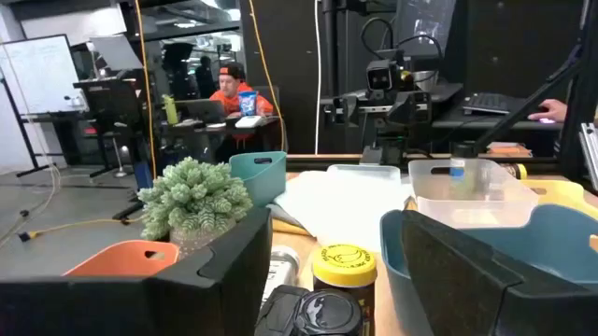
How much farther from the camera is pixel (24,154) than pixel (455,146), in feet? Number only. Answer: 12.6
distance from camera to pixel (329,57), in feet? Number only. Answer: 4.1
Checking: how far is pixel (222,258) from pixel (16,213), in feet? Number only. Answer: 14.4
distance from camera to pixel (320,291), in feet? Number only. Answer: 0.7
Is pixel (332,77) out past 3 feet from the camera? Yes or no? Answer: Yes
I want to know how far pixel (16,213) is from the camera. I need it in feet. Number only. Answer: 10.5
